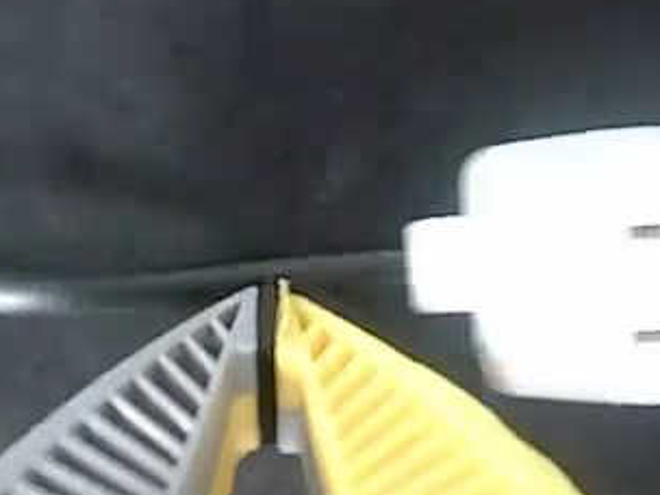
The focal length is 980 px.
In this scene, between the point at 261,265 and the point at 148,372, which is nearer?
the point at 148,372

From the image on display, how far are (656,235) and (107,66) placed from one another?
7.4 cm

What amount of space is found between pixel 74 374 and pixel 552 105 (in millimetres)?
77

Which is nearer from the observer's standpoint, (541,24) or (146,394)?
(146,394)

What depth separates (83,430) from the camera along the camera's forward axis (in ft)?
0.330

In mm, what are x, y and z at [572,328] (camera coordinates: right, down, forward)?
(26, 9, 109)

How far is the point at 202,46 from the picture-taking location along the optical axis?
13.1cm

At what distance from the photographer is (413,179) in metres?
0.133

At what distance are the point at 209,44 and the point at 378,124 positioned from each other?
0.025 metres

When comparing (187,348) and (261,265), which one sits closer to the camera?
(187,348)

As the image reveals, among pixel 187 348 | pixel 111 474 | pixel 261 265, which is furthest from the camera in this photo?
pixel 261 265

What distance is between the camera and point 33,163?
0.137 metres

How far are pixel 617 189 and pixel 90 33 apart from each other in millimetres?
72

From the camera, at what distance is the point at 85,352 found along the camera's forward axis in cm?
14.4

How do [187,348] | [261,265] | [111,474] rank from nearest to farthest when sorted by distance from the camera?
1. [111,474]
2. [187,348]
3. [261,265]

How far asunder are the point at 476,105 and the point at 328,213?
0.025 m

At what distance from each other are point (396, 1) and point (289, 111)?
0.020 meters

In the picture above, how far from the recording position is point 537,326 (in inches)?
4.34

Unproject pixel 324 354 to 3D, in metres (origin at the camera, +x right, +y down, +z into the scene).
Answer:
(-0.001, 0.013, 0.118)

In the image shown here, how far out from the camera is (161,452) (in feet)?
0.323

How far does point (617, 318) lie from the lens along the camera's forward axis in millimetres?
107

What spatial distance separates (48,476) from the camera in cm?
9.4

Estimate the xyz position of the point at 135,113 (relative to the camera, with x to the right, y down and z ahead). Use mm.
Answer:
(-27, -18, 134)
